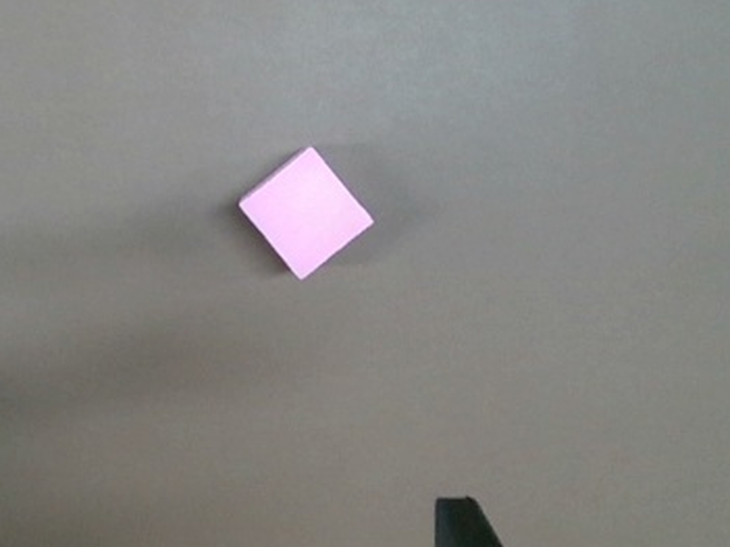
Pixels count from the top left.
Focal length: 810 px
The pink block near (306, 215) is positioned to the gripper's right.
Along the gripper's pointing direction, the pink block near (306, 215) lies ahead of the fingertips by 34.7cm.
